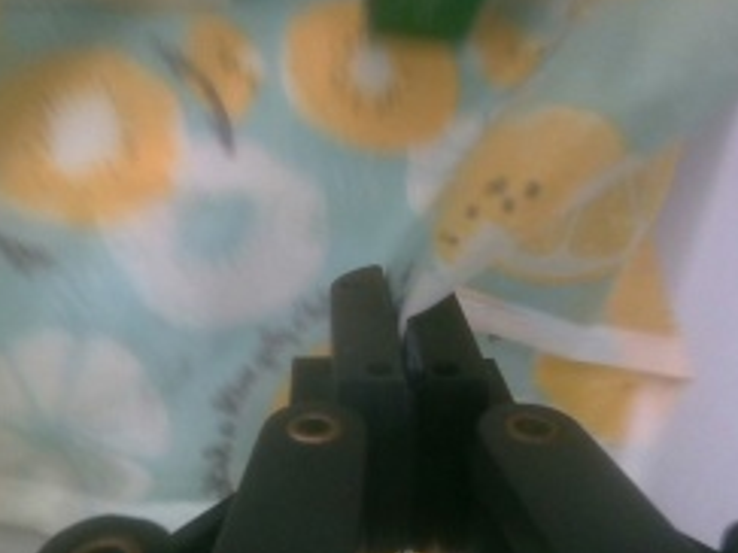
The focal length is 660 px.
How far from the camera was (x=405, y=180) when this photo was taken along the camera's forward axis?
6.30 inches

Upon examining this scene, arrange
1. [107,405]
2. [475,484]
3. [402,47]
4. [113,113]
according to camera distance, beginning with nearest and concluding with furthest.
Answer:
1. [475,484]
2. [107,405]
3. [113,113]
4. [402,47]

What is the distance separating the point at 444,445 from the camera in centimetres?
8.2

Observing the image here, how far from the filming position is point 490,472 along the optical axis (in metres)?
0.07

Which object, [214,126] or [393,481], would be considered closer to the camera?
[393,481]

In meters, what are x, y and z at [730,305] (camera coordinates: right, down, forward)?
(0.090, 0.007, 0.171)

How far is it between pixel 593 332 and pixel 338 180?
0.222 ft

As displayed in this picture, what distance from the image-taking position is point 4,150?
0.14m

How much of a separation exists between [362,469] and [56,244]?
0.10 metres

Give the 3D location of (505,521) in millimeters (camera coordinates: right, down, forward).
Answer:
(13, 24, 65)

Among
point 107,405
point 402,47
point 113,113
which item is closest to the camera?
point 107,405

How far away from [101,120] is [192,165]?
2.3cm

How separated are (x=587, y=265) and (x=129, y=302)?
10.5cm

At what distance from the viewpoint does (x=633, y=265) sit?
0.17 m

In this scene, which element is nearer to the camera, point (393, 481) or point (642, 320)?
point (393, 481)

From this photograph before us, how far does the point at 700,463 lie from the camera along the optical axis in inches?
5.96

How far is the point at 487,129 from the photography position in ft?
0.52

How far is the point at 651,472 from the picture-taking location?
14.7 cm

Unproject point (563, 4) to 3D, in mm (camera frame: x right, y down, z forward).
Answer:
(55, -78, 192)

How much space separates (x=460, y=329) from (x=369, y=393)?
0.80 inches

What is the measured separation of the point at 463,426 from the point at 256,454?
2.7 centimetres

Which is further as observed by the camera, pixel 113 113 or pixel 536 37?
pixel 536 37

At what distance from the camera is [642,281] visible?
166 millimetres
